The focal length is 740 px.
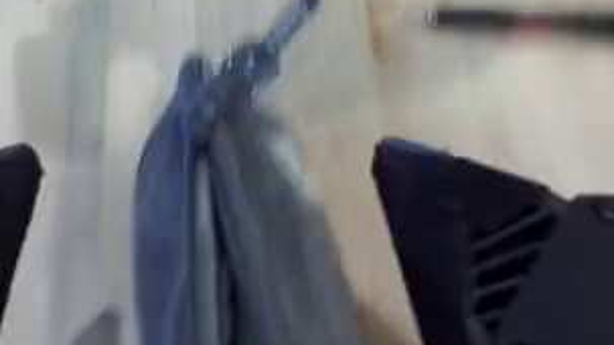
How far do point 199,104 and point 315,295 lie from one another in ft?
0.254

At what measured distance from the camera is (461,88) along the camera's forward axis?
1.246 ft

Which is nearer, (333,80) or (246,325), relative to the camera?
(246,325)

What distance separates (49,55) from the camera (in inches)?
14.48

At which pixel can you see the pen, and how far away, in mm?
[562,15], 397 mm

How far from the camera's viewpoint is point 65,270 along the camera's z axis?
0.324 metres

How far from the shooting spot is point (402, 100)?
374 millimetres

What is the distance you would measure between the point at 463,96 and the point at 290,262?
15.8cm

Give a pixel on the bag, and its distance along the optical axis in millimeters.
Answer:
(225, 218), 243 millimeters

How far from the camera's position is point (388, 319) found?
0.329 m

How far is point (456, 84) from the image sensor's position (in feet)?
1.247

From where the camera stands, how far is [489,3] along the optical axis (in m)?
0.404

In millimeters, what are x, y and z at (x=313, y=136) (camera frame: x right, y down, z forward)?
(2, -17, 361)

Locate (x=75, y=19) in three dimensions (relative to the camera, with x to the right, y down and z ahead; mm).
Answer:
(-123, -82, 379)

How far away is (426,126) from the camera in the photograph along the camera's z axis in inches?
14.51

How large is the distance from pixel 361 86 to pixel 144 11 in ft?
0.398

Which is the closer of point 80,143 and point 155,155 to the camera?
point 155,155

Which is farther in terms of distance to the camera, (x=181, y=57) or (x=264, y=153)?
(x=181, y=57)

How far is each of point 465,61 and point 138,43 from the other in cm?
16.7
